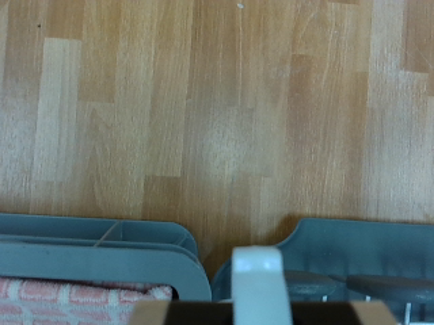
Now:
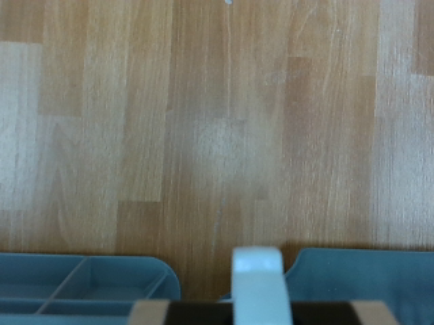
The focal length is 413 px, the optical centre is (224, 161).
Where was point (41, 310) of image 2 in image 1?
[96, 246]
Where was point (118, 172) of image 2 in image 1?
[145, 151]
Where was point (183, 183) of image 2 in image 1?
[200, 161]
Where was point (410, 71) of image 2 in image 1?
[399, 67]
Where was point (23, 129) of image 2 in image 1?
[65, 112]
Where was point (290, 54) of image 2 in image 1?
[294, 52]
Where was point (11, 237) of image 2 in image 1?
[54, 204]
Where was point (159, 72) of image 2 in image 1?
[180, 66]
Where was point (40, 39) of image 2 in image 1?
[79, 36]
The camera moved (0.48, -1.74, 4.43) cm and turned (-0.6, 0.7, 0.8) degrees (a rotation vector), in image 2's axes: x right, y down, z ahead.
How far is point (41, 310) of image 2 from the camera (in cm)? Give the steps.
In image 1: (96, 246)
Lens distortion: small
With the camera's turn undone = (96, 246) rotated by (0.6, -0.7, -0.8) degrees = (92, 244)
Shift in y = 244 - 310 = -66 px
Pixels from centre = 244 - 161 = 83 px
Depth = (focal length * move down - pixels from centre * move ahead) / shift = (413 * (-1.74) - 83 * 4.43) / (-66) = (-718.62 - 367.69) / (-66) = -1086.31 / (-66) = 16.5 cm
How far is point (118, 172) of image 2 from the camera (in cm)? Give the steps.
In image 1: (145, 151)
Lens distortion: small
With the camera's turn undone = (145, 151) rotated by (0.6, -0.7, -0.8) degrees = (140, 148)
Shift in y = 148 - 172 = -24 px
Pixels from centre = 148 - 161 = -13 px
Depth = (focal length * move down - pixels from centre * move ahead) / shift = (413 * (-1.74) - (-13) * 4.43) / (-24) = (-718.62 - (-57.59)) / (-24) = -661.03 / (-24) = 27.5 cm
